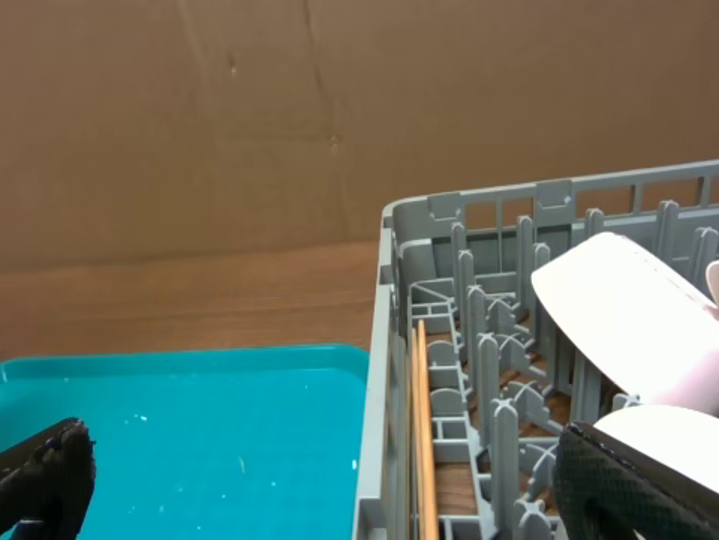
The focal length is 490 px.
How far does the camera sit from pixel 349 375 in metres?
0.396

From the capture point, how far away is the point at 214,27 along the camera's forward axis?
540 mm

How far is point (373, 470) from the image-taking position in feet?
0.604

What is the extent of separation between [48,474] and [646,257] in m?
0.298

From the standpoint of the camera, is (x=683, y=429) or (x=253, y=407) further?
(x=253, y=407)

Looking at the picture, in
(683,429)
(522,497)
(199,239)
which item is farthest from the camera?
(199,239)

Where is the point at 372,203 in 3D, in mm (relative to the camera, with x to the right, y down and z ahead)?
(15, -84, 616)

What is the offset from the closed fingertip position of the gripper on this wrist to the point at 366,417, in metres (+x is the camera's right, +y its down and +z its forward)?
(0.010, 0.029, 0.114)

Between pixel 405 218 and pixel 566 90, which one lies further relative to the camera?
pixel 566 90

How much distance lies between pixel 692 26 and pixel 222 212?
557 mm

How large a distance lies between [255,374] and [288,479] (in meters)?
0.121

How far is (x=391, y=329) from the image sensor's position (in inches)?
11.08

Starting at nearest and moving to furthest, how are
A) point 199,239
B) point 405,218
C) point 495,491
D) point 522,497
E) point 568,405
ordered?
point 495,491, point 522,497, point 568,405, point 405,218, point 199,239

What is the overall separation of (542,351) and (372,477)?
9.38 inches

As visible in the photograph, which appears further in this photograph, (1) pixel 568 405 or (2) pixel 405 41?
(2) pixel 405 41

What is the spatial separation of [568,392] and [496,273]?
0.155 m

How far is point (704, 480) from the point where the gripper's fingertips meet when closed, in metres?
0.120

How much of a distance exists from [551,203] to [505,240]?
0.051 metres

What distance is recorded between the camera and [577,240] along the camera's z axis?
446mm

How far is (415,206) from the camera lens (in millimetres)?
452

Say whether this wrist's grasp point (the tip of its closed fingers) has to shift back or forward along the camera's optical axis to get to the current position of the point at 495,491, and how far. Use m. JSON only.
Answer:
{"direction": "forward", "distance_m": 0.146}

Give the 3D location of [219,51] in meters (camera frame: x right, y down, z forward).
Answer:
(-0.163, -0.254, 0.552)

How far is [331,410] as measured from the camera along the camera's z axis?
1.190 feet

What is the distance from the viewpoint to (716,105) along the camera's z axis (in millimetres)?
527

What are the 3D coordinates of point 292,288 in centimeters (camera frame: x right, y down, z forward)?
(-7.7, 2.1, 55.1)

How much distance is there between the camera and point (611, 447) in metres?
0.083

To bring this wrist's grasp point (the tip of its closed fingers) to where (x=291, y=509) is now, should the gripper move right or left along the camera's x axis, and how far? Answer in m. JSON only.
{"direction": "left", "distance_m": 0.034}
